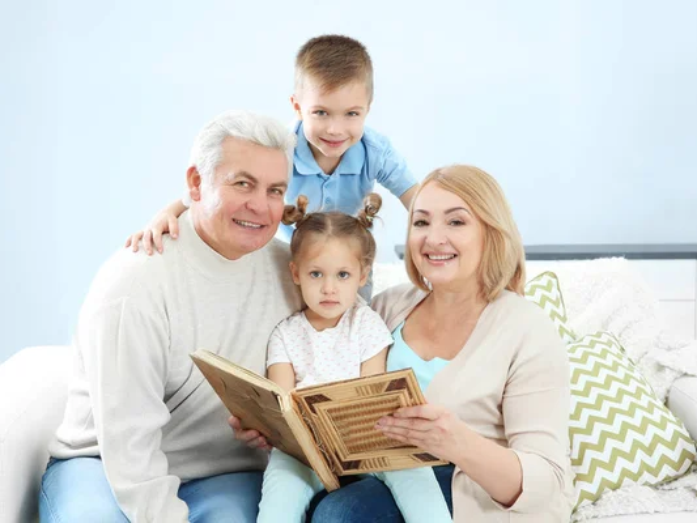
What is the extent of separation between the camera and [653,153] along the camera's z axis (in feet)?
12.3

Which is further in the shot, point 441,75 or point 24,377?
point 441,75

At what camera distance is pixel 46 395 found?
2.29 metres

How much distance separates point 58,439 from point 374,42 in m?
2.15

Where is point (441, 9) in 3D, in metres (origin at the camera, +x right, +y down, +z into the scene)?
(0.36, -0.97, 3.70)

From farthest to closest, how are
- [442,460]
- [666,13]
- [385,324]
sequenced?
[666,13], [385,324], [442,460]

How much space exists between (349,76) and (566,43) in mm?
1655

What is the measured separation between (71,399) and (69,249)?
1802 mm

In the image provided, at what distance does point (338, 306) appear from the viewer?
6.75ft

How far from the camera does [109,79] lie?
12.3 ft

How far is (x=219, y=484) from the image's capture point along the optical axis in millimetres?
2028

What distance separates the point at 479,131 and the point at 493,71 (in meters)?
0.24

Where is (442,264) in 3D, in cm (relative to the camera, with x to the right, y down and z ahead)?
(19, 1, 198)

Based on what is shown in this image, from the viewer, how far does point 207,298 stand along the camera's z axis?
2004 millimetres

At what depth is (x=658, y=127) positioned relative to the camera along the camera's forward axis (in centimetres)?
373

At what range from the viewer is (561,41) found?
371cm

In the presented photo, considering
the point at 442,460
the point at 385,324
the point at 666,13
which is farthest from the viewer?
the point at 666,13

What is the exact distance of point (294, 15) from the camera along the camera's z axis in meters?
3.72

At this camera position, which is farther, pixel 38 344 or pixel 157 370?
pixel 38 344

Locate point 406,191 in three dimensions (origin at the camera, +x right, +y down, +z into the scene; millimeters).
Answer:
(154, -187, 2581)

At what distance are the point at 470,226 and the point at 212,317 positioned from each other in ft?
1.86

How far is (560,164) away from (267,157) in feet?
6.75

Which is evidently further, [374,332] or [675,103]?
[675,103]
